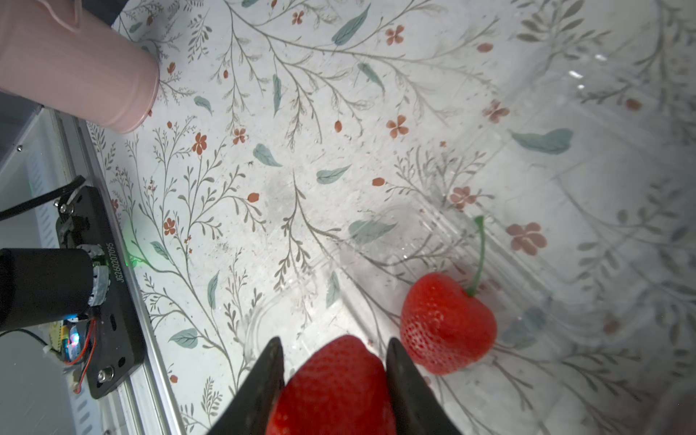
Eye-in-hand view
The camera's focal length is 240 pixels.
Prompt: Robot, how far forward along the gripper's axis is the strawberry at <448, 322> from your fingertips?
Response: 18 mm.

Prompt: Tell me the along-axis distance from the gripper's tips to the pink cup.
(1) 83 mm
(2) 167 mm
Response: (2) 167 mm

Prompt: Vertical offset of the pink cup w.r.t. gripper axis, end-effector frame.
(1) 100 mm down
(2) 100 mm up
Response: (2) 100 mm up

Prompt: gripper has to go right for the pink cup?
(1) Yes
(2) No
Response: (2) No

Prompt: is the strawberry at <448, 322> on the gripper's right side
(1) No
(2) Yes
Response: (2) Yes

